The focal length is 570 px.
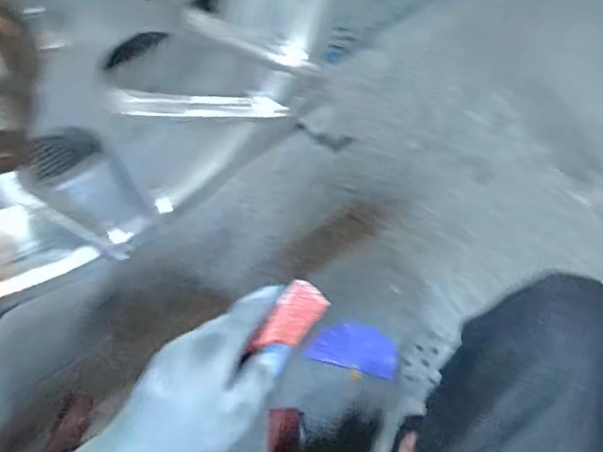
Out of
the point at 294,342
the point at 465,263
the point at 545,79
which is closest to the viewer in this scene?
the point at 294,342

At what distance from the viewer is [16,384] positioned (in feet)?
2.969

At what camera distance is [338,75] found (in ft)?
3.554

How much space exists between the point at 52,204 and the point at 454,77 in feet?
2.739

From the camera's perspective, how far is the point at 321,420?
84.1 cm

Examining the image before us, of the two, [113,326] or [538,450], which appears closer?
[538,450]

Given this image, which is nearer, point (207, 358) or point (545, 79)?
point (207, 358)

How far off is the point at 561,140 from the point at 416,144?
0.812 ft

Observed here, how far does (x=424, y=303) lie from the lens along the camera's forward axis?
0.908 meters

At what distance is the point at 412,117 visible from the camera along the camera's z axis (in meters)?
1.057

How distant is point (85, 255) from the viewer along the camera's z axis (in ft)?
1.697

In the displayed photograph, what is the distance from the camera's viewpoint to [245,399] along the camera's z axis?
1.319ft

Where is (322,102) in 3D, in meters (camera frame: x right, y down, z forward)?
(0.038, -0.229, 1.051)

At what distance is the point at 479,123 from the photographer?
3.396ft

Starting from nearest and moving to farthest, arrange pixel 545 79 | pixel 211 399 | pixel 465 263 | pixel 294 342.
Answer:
pixel 211 399
pixel 294 342
pixel 465 263
pixel 545 79

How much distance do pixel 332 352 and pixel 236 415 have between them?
50.7 cm

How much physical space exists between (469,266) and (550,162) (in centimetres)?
23.3

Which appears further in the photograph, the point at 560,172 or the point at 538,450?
the point at 560,172

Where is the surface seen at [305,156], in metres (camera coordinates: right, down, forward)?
(0.008, -0.126, 1.033)

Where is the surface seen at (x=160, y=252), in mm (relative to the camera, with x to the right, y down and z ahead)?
(-231, 44, 932)

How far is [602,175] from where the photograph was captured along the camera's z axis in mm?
957

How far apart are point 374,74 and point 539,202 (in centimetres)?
38.8

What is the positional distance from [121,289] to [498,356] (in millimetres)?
653
